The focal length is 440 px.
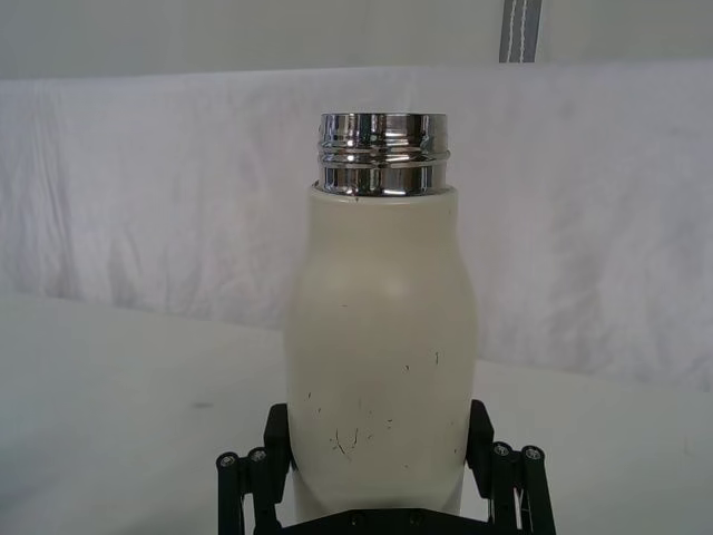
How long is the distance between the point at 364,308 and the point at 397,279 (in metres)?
0.012

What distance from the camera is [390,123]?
4.66 inches

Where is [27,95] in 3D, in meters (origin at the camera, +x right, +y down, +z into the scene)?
(-0.482, -0.260, 0.630)

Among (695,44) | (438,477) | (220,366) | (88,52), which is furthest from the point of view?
(88,52)

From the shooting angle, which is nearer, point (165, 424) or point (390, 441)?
point (390, 441)

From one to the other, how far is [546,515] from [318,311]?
0.298 ft

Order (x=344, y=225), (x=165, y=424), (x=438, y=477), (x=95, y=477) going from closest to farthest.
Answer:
(x=344, y=225), (x=438, y=477), (x=95, y=477), (x=165, y=424)

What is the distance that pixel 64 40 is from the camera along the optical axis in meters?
0.864

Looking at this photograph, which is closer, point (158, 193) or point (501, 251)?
point (501, 251)

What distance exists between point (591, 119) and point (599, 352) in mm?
254

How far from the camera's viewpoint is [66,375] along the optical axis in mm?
439

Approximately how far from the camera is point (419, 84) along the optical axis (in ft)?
1.554

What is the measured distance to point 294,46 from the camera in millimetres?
747

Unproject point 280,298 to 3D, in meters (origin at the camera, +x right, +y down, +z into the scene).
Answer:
(-0.108, 0.032, 0.596)

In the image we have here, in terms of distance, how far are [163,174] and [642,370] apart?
0.644m

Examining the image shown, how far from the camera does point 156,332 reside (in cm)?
53.3

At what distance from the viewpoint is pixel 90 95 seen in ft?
1.968

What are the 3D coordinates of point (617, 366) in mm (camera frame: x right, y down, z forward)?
(291, 104, 492)

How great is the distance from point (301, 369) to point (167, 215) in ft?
1.807

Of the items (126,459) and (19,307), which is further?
(19,307)

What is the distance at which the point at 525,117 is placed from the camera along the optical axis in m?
0.453

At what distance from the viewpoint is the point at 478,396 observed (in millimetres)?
413

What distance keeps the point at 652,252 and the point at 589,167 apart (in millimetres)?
110
